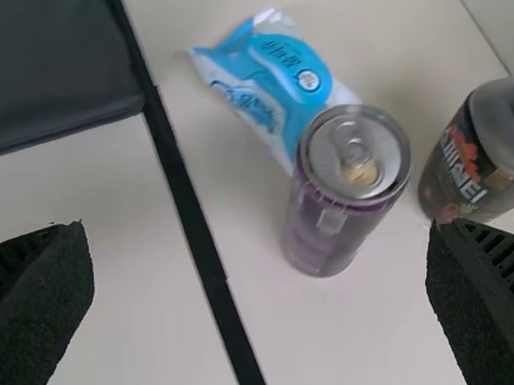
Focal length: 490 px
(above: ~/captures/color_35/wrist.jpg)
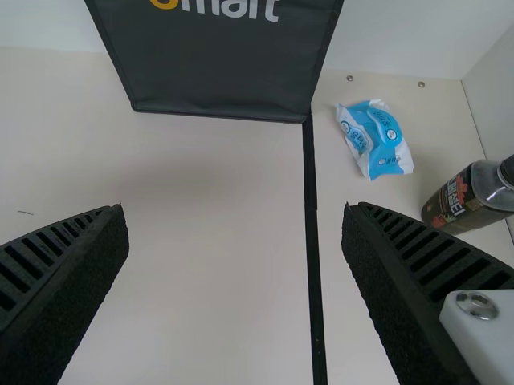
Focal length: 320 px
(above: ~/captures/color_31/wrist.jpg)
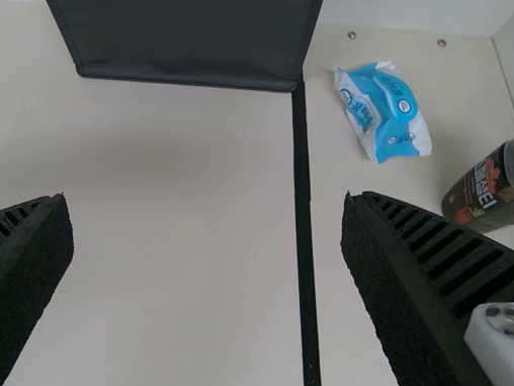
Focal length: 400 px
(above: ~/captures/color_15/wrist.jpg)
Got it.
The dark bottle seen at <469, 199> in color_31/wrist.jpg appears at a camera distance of 37.7 cm.
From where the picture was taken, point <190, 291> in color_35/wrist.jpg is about 35.8 cm away.
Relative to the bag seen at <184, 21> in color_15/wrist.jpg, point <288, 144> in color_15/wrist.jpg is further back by 7.3 cm.
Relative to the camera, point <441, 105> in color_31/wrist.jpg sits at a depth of 58.1 cm.
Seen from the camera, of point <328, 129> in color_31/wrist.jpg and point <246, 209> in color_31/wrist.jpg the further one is point <328, 129> in color_31/wrist.jpg.
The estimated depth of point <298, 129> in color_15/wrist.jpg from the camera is 51.6 cm.
